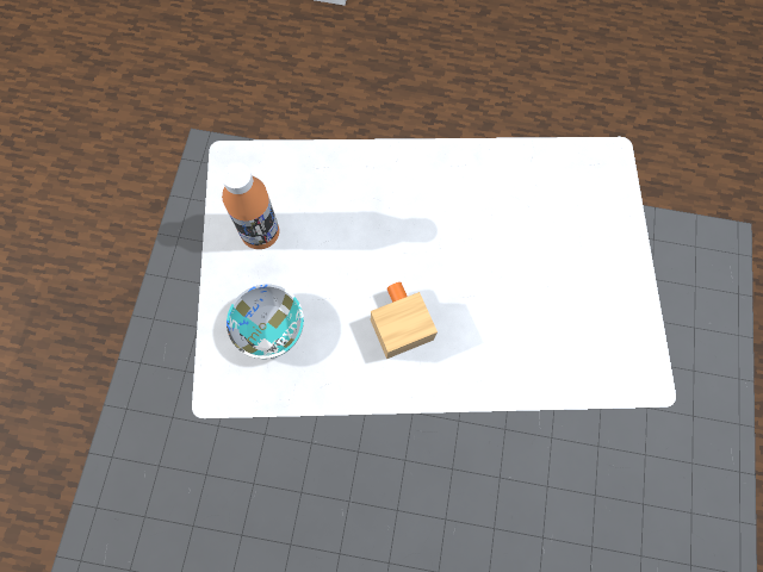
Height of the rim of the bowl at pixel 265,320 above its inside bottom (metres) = 0.03
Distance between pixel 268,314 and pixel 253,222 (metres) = 0.12
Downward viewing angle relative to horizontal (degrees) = 72
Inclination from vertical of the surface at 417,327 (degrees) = 90
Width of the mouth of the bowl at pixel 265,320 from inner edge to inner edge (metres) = 0.08
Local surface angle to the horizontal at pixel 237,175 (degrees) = 0
